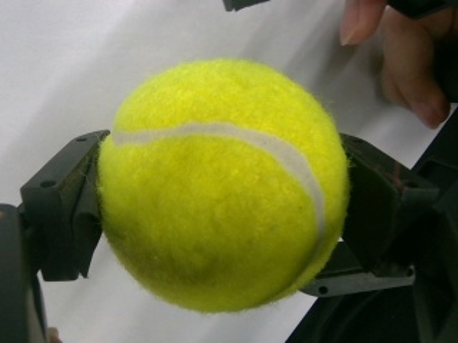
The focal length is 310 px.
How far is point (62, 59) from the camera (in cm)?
14.0
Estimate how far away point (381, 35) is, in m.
0.16
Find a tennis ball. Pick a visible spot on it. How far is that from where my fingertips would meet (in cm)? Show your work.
Where the fingertips would meet: at (214, 158), depth ≈ 10.8 cm
Tennis ball: at (222, 183), depth ≈ 5.3 cm
Ahead = object depth − fingertip depth = 5.3 − 10.8 = -5.5 cm
Right of the fingertips ≈ -0.1 cm
Down from the fingertips ≈ 0.7 cm
Distance = √(ahead² + right² + down²) = √((-5.5)² + (-0.1)² + 0.7²) = 5.5 cm
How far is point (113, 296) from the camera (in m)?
0.17
